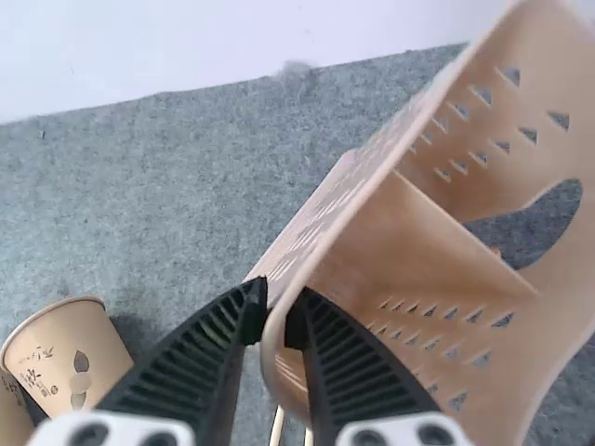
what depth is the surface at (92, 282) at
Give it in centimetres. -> The depth is 36.5 centimetres.
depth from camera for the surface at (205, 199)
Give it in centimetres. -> Close to 35.6 centimetres.
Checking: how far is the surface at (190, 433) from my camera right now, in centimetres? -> That's 7.3 centimetres.
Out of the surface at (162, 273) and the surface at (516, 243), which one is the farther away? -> Probably the surface at (162, 273).
